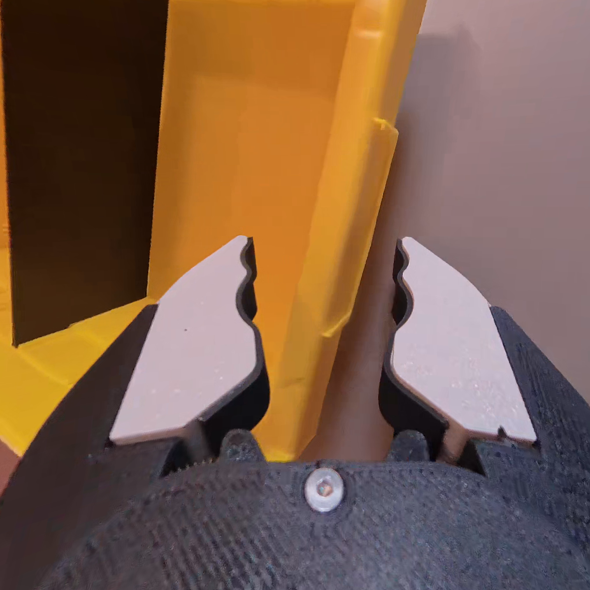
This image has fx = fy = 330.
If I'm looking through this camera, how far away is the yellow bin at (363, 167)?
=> I'd say 10.2 cm.
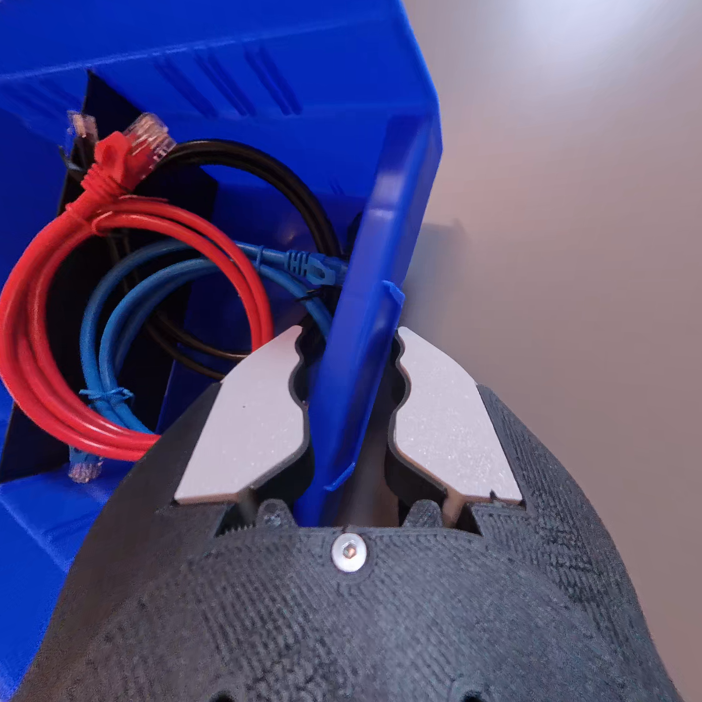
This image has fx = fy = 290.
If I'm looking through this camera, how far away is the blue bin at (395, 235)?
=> I'd say 10.1 cm.
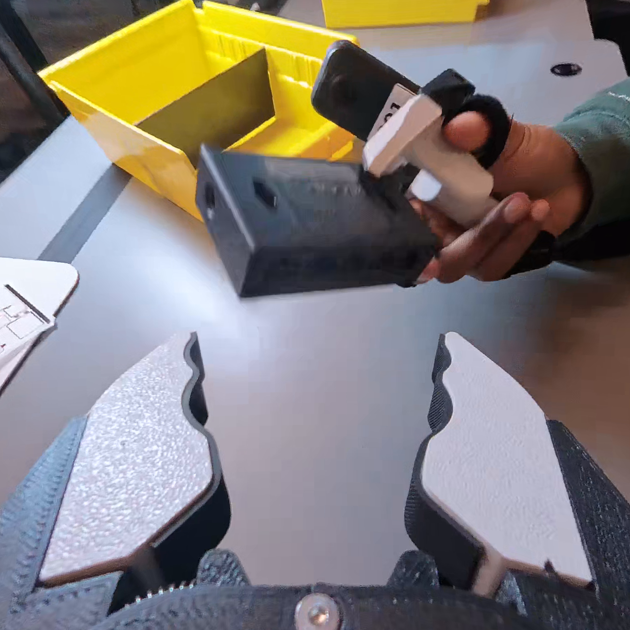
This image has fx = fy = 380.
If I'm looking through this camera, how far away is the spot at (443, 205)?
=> I'd say 23.7 cm.
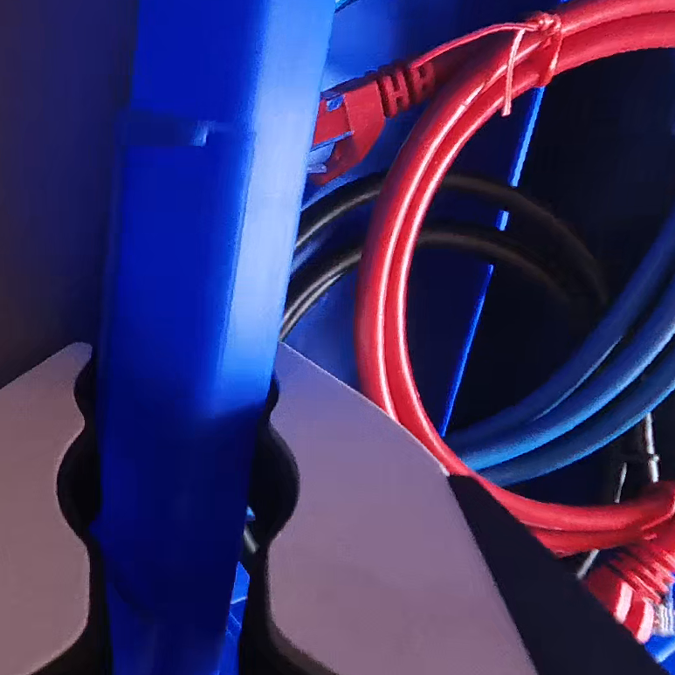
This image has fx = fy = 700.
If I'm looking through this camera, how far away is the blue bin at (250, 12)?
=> I'd say 8.3 cm.
